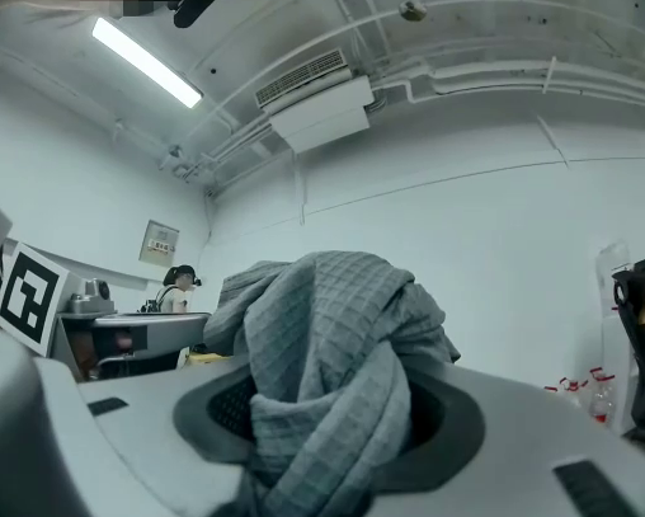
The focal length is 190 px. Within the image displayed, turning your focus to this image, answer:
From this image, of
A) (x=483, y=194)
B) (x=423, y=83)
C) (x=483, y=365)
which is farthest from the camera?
(x=423, y=83)

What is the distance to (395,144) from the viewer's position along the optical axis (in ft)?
5.683

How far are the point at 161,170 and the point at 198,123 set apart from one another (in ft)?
3.788

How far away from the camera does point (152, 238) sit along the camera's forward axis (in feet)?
6.763

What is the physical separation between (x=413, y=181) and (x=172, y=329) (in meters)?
1.858

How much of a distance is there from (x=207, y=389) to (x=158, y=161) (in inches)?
135.36

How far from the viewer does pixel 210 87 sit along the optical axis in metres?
1.488

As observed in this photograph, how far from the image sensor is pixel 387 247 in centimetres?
151.8

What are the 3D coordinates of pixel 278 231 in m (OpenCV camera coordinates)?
(-0.496, -0.300, 2.122)

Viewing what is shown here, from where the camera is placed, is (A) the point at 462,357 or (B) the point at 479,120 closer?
(A) the point at 462,357

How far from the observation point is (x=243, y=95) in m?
1.682

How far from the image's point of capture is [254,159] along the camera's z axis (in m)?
2.504

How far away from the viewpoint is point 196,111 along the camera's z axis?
167.9 centimetres

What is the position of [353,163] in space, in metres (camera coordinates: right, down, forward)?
(0.334, -1.023, 1.911)

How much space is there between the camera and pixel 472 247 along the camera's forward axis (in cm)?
120.7

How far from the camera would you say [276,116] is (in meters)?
1.570

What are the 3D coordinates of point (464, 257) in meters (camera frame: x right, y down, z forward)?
(1.043, -0.003, 1.225)

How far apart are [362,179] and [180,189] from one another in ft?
8.744

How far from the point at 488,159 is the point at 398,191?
2.951ft

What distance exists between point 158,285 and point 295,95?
2734 mm

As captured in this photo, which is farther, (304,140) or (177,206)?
(177,206)

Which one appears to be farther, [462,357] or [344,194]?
[344,194]

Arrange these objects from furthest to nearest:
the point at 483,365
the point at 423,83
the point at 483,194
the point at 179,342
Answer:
1. the point at 423,83
2. the point at 483,194
3. the point at 483,365
4. the point at 179,342
